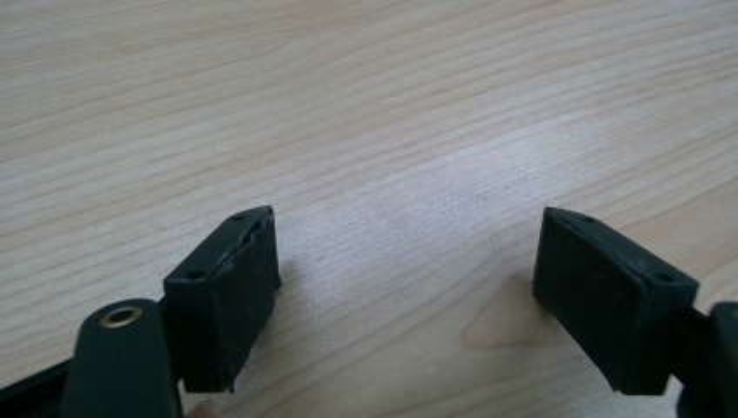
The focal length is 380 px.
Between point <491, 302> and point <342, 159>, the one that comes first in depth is point <491, 302>.
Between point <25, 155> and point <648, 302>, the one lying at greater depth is point <25, 155>.
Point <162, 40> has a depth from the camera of 15.8 centimeters.
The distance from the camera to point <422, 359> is 9.7 centimeters.
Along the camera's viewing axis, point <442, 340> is 9.9 centimeters out.
